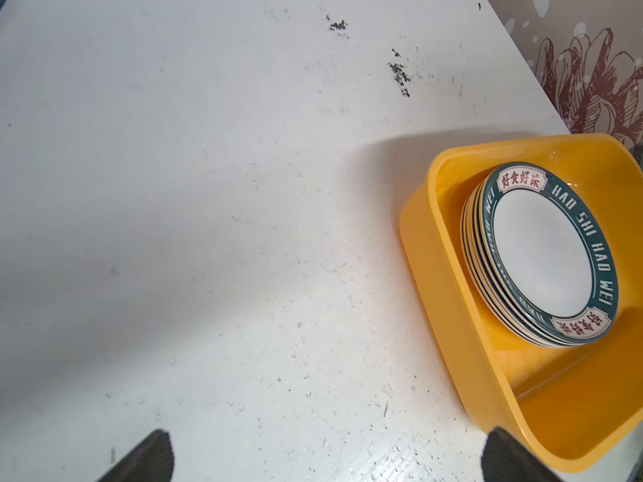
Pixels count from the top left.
1. To center the gripper on the plastic bin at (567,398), go left or right?
right
2. How much more forward travel do the fingers need to be level with the plastic bin?
15.3 cm
